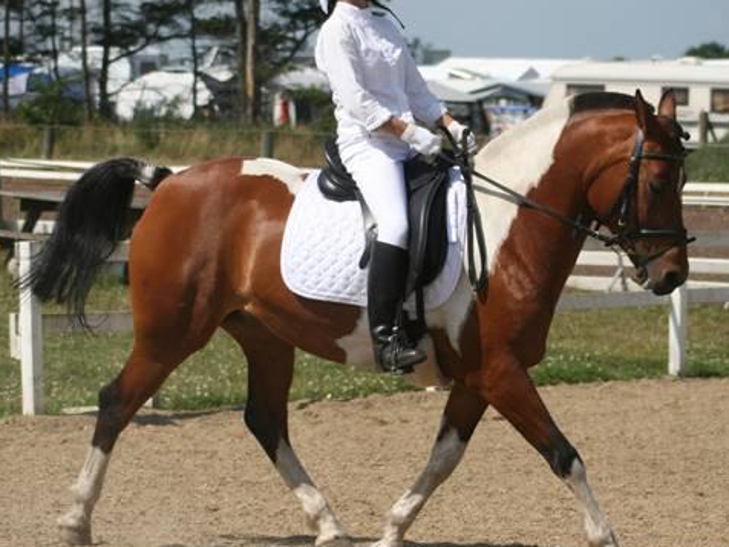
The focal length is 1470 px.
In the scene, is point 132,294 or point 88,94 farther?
point 88,94

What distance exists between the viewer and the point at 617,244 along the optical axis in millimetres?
6380

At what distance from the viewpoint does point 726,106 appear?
3691cm

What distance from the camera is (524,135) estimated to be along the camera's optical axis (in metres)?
6.71

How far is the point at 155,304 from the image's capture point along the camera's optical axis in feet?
23.6

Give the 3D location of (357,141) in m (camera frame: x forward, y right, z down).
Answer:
(6.70, -0.03, -0.60)

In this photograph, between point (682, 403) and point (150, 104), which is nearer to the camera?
point (682, 403)

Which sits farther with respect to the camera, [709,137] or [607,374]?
[709,137]

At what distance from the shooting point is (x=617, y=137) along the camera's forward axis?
6.41 metres

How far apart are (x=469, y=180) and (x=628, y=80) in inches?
1267

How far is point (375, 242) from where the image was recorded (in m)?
6.47

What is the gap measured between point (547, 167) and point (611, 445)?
11.4 feet

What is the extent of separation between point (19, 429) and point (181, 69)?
3642cm

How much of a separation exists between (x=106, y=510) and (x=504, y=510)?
212 cm

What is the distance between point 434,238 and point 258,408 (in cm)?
148

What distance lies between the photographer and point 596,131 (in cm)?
649

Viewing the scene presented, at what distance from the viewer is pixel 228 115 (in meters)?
38.2

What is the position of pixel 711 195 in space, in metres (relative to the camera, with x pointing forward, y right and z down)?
(23.33, 5.53, -1.24)

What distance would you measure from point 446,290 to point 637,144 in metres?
1.04

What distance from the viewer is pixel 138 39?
40.9 meters

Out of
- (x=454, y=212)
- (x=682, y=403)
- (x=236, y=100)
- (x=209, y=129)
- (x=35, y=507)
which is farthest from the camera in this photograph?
(x=236, y=100)

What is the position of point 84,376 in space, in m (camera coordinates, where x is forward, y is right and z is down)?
(12.02, -2.29, 0.84)

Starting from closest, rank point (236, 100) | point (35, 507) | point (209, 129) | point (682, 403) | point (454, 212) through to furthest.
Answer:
point (454, 212) < point (35, 507) < point (682, 403) < point (209, 129) < point (236, 100)
